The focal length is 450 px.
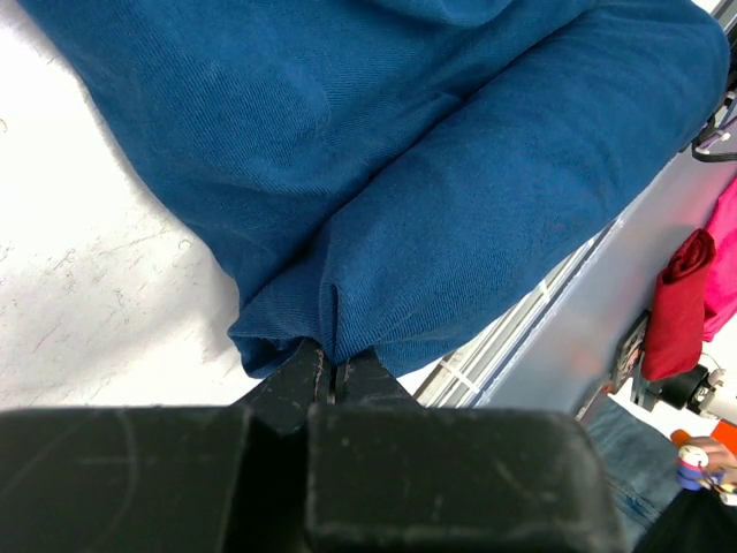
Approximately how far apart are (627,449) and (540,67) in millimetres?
1065

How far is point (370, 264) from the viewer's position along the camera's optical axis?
12.6cm

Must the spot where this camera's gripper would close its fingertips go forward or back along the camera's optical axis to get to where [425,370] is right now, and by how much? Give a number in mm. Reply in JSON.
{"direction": "forward", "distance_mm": 180}

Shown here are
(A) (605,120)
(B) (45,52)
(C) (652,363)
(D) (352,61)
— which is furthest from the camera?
(C) (652,363)

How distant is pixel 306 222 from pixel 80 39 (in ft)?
0.24

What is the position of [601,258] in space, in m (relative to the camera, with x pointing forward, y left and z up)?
(0.434, -0.233, 0.021)

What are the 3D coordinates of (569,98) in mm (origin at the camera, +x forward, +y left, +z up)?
(155, -73, 63)

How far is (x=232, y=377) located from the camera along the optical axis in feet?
0.61

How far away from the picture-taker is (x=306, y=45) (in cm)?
12.6

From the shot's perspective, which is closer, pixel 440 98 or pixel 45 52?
pixel 45 52

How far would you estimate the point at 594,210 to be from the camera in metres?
0.16

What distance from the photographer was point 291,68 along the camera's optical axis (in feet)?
0.39

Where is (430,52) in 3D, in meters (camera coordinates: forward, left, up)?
(0.149, -0.023, 0.076)

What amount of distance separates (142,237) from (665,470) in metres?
1.14

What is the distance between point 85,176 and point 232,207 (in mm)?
38

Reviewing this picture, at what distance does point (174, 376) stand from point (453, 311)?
105 millimetres

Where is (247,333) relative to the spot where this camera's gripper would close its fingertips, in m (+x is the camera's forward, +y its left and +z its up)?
(0.001, 0.032, -0.001)

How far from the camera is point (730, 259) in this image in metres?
0.72

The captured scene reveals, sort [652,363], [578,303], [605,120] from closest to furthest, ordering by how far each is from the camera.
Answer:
1. [605,120]
2. [578,303]
3. [652,363]

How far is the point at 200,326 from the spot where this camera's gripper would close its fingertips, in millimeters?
55

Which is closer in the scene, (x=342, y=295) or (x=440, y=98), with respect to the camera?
(x=342, y=295)

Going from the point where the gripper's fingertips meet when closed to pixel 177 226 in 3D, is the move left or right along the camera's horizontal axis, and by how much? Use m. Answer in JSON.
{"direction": "left", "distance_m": 0.052}

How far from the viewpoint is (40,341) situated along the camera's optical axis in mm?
130

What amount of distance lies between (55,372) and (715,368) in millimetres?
1189

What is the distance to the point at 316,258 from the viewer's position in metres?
0.14

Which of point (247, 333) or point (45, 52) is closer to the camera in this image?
point (45, 52)

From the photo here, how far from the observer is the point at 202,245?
15.1cm
